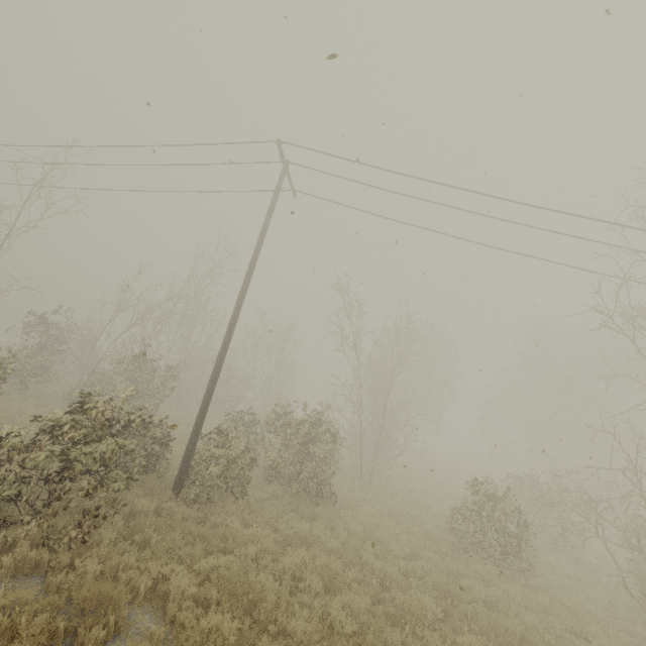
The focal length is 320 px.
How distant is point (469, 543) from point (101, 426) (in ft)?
42.9

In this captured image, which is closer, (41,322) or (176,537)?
(176,537)

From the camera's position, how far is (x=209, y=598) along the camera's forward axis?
19.7 feet

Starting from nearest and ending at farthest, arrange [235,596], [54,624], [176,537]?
[54,624], [235,596], [176,537]

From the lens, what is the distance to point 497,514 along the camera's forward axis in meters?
11.1

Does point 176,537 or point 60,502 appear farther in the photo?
point 176,537

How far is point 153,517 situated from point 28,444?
3.33 meters

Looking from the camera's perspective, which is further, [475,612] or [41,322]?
[41,322]

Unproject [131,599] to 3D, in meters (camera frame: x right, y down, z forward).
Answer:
(-3.42, 4.93, 5.77)

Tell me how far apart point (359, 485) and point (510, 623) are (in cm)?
981

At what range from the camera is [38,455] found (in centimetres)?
686

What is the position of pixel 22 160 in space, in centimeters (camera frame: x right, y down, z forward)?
(-1461, -788, 1572)

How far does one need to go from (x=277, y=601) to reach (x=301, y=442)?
277 inches

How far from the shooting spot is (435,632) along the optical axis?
22.1 ft

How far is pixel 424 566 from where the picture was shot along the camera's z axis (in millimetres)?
9359

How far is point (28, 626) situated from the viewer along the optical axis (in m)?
4.43

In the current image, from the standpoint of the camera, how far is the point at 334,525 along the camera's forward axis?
1114cm

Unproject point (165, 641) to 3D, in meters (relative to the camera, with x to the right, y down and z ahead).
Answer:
(-2.46, 4.96, 5.03)

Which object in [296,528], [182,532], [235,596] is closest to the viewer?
[235,596]

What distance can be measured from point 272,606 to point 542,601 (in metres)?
8.60

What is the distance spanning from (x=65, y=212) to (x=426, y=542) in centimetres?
2216

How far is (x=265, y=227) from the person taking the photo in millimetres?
11703

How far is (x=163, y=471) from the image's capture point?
1009 cm
